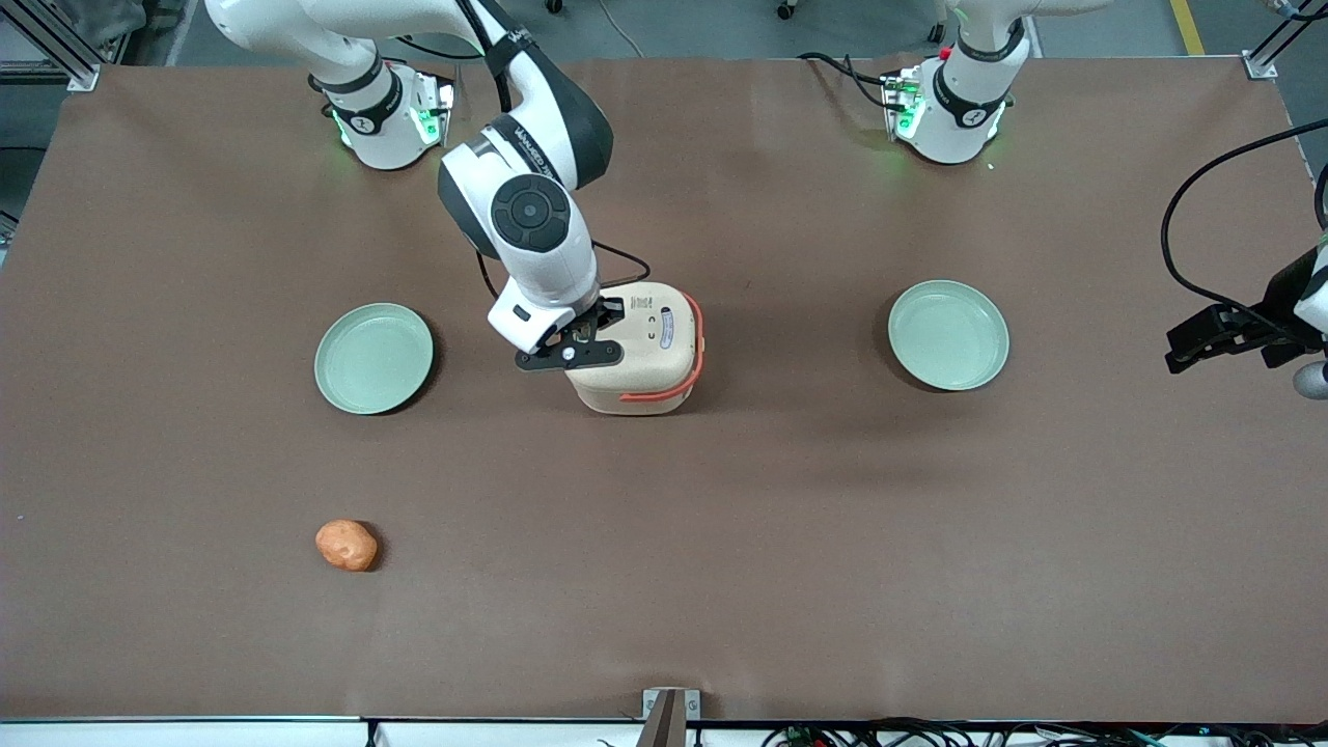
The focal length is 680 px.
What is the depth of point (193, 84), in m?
1.371
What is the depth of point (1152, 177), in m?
1.263
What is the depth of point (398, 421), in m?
1.122
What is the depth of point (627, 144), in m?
1.296
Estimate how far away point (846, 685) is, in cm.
97.0
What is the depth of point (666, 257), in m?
1.224
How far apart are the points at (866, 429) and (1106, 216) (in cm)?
61.5
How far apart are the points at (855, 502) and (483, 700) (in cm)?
61.9
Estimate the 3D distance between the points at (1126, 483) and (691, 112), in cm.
98.5
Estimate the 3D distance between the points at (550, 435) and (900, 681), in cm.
63.3
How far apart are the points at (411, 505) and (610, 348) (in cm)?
52.1
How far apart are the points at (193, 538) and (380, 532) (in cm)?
29.0
